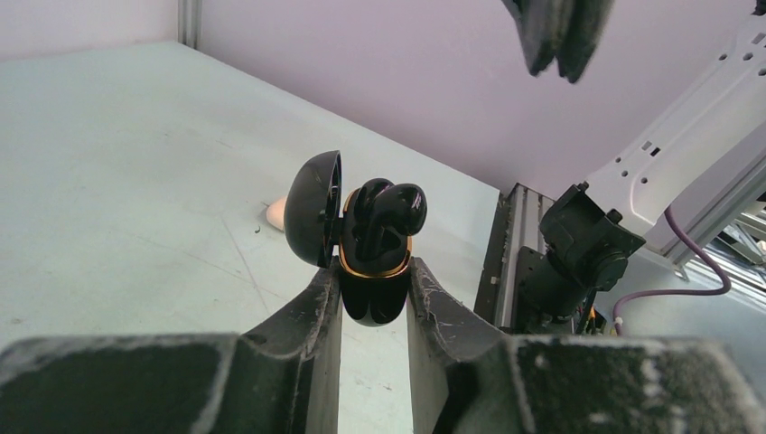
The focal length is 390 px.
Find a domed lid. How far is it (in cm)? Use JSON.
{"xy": [312, 203], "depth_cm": 11.1}
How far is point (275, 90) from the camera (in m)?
0.73
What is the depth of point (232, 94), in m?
0.66
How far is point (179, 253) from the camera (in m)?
0.37
